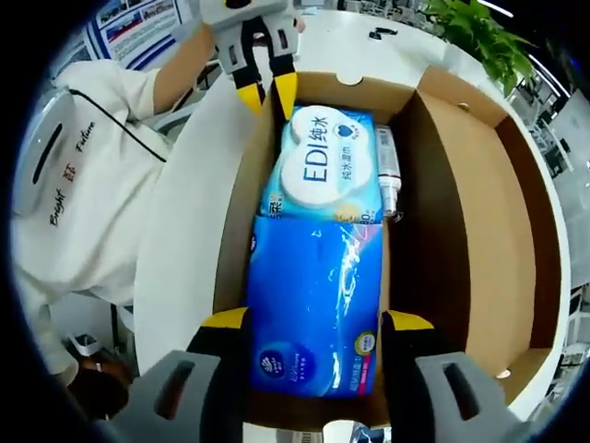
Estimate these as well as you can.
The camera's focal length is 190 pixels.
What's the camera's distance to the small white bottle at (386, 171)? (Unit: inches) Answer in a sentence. The range from the camera to the small white bottle at (386, 171) is 7.2 inches.
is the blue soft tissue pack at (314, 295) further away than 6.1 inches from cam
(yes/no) no
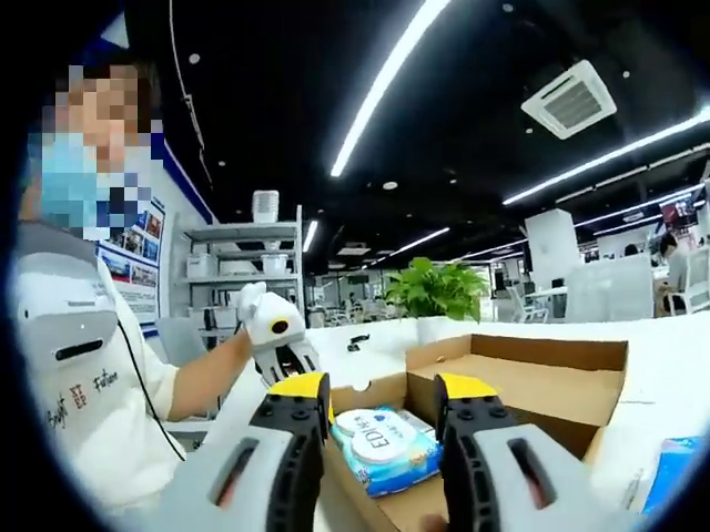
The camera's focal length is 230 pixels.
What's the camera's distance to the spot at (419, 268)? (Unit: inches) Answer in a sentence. The range from the camera to the spot at (419, 268) is 30.2 inches.
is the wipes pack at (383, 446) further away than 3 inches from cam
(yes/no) yes
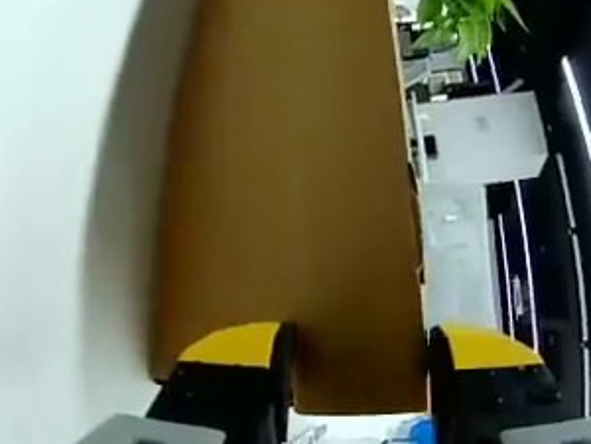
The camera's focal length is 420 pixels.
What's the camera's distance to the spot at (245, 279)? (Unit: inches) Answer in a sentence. The range from the camera to the spot at (245, 279) is 5.6 inches.
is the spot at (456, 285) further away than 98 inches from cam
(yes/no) no
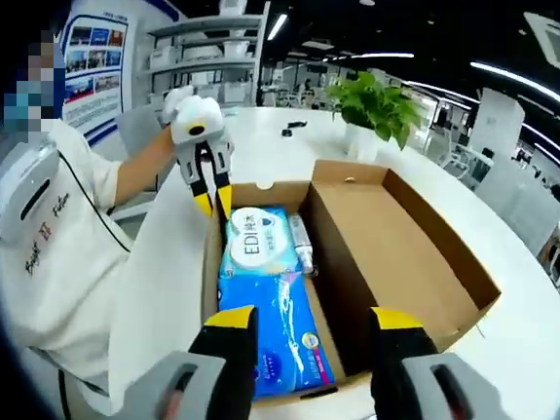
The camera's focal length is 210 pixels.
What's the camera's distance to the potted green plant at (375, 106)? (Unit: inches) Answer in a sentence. The range from the camera to the potted green plant at (375, 106) is 21.9 inches.
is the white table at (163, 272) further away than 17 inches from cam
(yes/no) no
